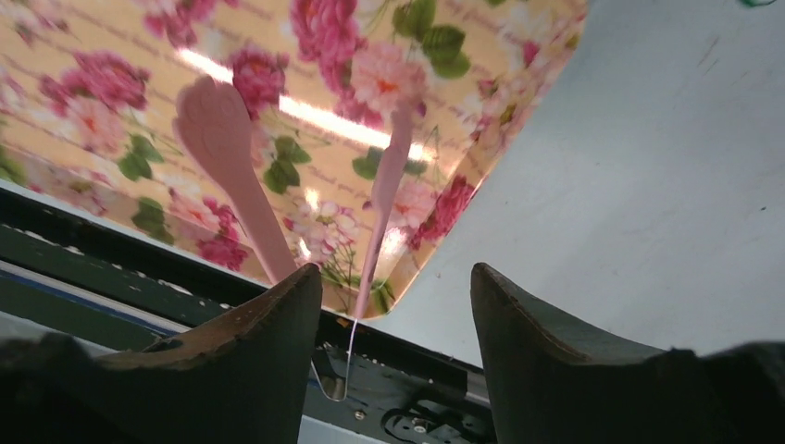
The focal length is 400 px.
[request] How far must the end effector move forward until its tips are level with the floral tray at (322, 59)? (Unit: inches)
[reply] 3.2
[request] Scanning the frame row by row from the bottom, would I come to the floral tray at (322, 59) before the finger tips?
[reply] no
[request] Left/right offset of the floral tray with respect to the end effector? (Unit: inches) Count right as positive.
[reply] -1.2
